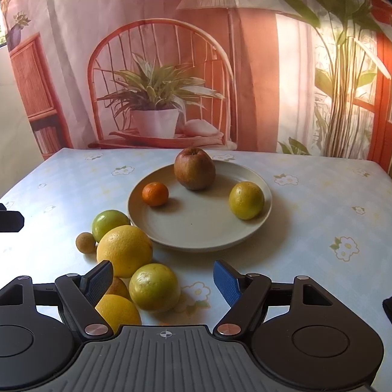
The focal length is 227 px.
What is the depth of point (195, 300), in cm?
20.8
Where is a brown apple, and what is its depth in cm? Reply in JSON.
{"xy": [193, 169], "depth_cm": 31.2}
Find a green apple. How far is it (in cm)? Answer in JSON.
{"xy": [109, 222], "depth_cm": 25.9}
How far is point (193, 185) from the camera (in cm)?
32.7
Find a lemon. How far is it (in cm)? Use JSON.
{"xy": [117, 312], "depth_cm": 15.8}
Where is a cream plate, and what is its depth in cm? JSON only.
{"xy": [204, 229], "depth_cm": 27.7}
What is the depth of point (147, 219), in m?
0.30
